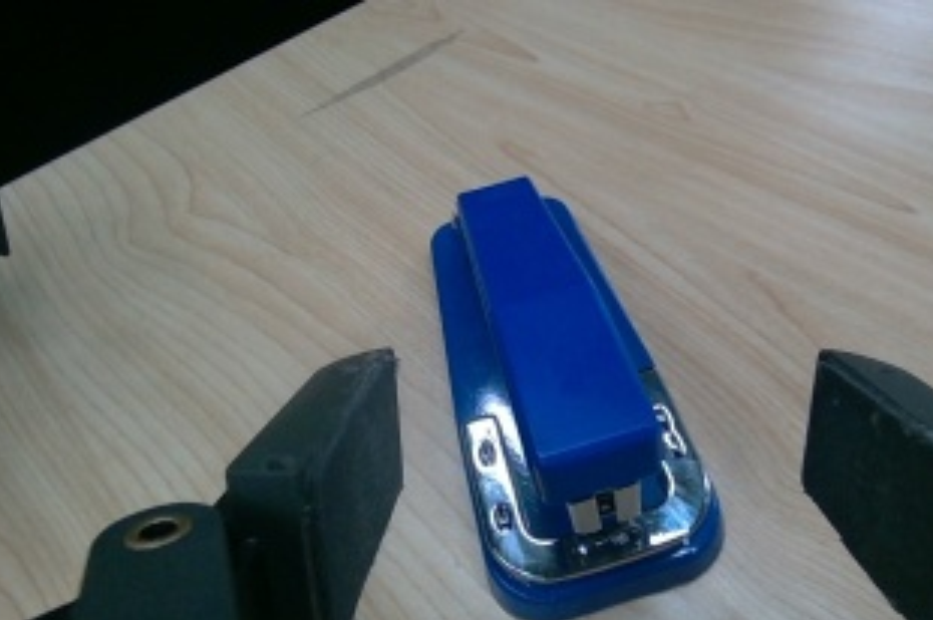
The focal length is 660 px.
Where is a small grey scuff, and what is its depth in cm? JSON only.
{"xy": [440, 43], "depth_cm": 31.8}
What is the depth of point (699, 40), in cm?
29.5
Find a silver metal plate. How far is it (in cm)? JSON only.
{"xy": [546, 561], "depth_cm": 14.6}
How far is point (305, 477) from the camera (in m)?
0.068
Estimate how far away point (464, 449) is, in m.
0.168
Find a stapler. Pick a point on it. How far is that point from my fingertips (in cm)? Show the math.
Where the fingertips would meet: pixel (604, 398), depth ≈ 11.2 cm
Stapler: pixel (591, 489), depth ≈ 11.6 cm
Forward = object depth - fingertip depth = 11.6 - 11.2 = 0.4 cm
Right of the fingertips ≈ -0.2 cm
Down from the fingertips ≈ 1.6 cm
Straight-line distance = sqrt(forward^2 + right^2 + down^2) = sqrt(0.4^2 + (-0.2)^2 + 1.6^2) = 1.7 cm
